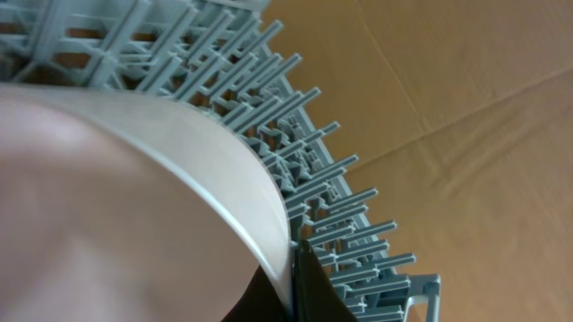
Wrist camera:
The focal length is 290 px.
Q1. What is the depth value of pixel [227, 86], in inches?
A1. 14.6 in

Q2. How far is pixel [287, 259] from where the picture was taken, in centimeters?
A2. 7.8 cm

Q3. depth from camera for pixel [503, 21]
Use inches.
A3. 14.7 in

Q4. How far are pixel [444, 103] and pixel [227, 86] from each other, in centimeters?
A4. 31.7 cm

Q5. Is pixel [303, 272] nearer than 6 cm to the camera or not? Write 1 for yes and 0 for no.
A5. 0

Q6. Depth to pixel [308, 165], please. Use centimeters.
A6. 45.7 cm

